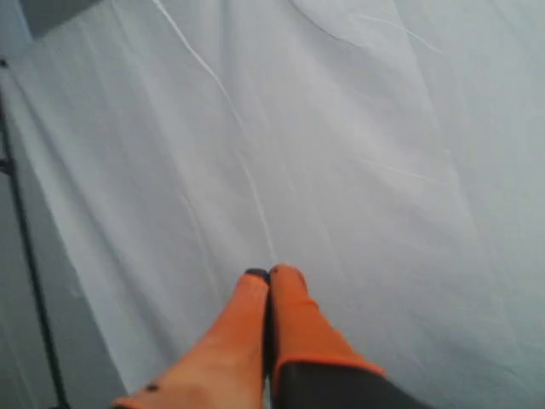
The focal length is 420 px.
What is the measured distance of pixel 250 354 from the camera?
0.241ft

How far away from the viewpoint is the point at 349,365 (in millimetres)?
70

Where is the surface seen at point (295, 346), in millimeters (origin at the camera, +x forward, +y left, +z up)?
(76, -4, -29)

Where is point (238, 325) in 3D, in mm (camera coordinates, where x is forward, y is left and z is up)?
(83, 6, -27)

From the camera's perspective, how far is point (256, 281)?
10.3 cm

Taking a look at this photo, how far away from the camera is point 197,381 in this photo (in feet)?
0.213

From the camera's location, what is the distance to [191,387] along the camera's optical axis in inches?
2.49

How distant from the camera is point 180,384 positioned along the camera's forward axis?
6.4cm

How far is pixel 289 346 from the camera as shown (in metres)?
0.076

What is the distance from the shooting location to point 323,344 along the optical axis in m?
0.077

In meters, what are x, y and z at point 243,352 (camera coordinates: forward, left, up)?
(0.074, 0.005, -0.029)

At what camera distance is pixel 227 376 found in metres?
0.067
